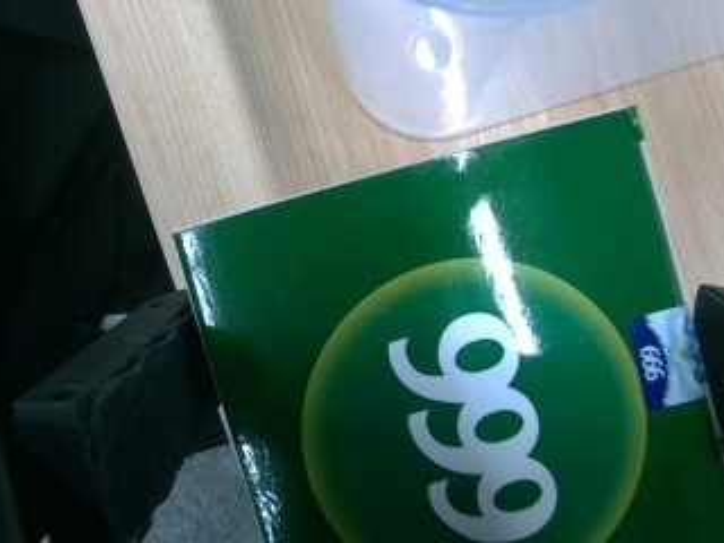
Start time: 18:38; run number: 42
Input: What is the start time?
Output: The start time is 18:38.
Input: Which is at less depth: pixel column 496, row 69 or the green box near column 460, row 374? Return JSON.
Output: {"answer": "green box near column 460, row 374"}
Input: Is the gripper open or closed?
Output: The gripper is open, with its jaws spread wide apart.
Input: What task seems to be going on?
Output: The gripper seems to be reaching to pick up a green box.
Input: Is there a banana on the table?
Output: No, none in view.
